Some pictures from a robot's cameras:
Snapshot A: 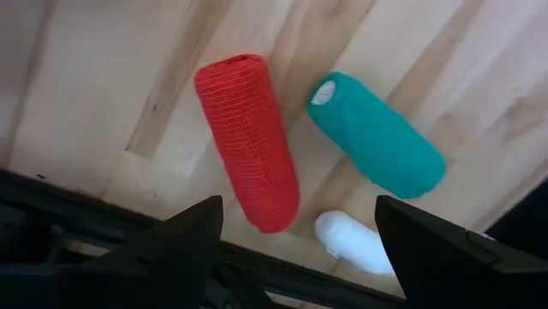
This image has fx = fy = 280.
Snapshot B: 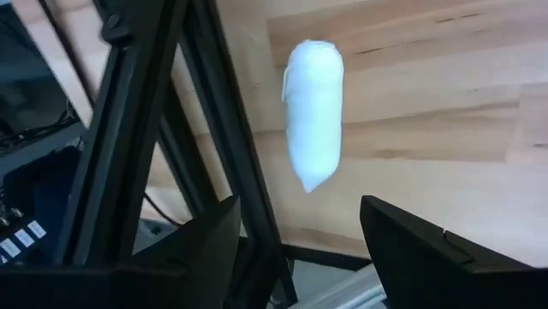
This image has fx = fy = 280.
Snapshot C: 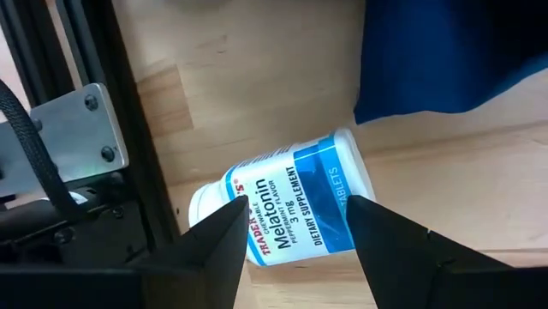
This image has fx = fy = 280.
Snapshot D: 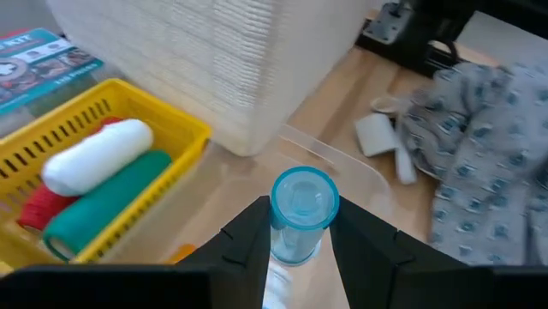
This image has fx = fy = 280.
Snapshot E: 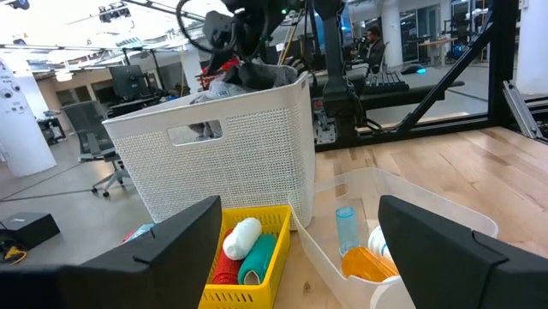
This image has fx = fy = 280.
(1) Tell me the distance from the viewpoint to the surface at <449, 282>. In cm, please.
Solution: Approximately 6.9 centimetres
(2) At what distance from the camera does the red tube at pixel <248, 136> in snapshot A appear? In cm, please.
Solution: Approximately 13.9 centimetres
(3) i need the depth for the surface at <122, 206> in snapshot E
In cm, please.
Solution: Approximately 291.2 centimetres
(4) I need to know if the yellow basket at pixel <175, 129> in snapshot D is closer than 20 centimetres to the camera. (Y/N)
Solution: N
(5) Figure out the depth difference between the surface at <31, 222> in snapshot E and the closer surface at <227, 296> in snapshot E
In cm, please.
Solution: Approximately 219.7 centimetres
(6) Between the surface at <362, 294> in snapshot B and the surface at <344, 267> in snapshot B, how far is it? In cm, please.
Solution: Approximately 2.8 centimetres
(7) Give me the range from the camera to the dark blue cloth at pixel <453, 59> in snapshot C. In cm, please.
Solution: Approximately 10.6 centimetres
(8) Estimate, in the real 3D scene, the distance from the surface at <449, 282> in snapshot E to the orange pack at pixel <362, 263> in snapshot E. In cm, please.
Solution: Approximately 22.5 centimetres
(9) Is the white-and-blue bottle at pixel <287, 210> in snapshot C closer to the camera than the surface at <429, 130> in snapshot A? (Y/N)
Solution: Y
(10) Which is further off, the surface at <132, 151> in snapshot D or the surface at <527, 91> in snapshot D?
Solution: The surface at <527, 91> in snapshot D
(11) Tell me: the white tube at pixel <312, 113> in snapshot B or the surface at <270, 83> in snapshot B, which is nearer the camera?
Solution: The white tube at pixel <312, 113> in snapshot B
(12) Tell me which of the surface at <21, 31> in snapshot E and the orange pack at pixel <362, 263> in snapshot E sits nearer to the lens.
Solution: The orange pack at pixel <362, 263> in snapshot E
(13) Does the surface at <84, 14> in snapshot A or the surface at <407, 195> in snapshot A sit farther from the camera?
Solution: The surface at <407, 195> in snapshot A
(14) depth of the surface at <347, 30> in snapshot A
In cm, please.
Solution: Approximately 15.8 centimetres
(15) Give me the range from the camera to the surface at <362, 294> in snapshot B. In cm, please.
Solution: Approximately 20.8 centimetres
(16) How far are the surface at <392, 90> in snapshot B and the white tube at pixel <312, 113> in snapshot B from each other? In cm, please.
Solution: Approximately 4.6 centimetres
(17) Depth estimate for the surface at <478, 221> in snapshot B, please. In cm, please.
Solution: Approximately 17.1 centimetres
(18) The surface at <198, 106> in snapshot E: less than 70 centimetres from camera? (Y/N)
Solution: Y
